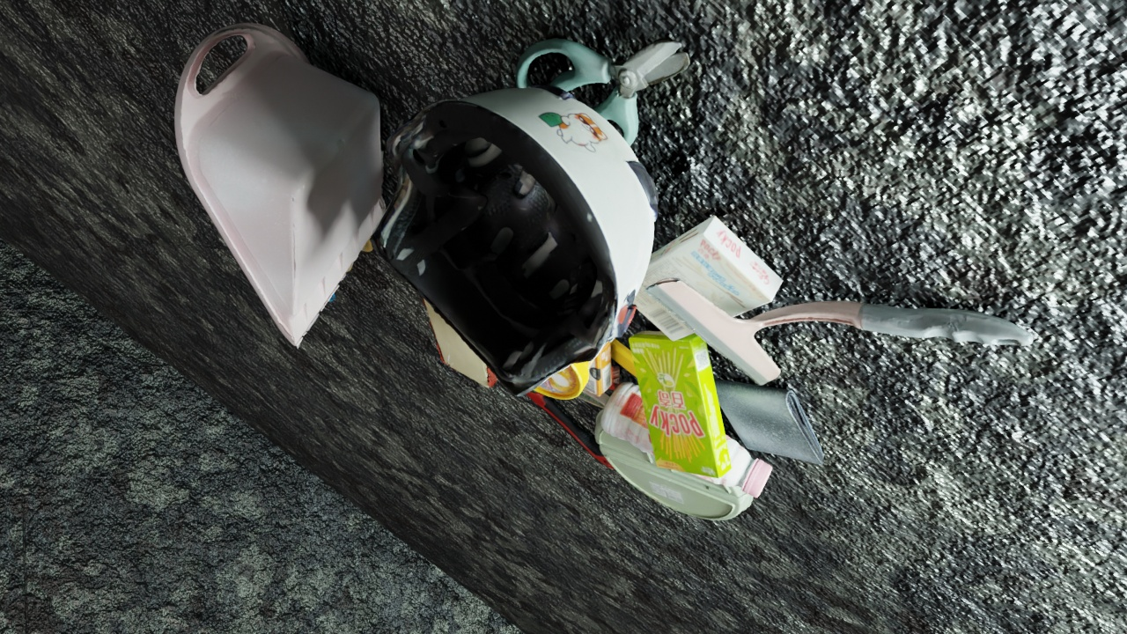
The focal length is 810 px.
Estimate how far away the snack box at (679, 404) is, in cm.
85.5
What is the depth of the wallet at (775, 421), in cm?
86.0
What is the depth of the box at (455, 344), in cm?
102.4
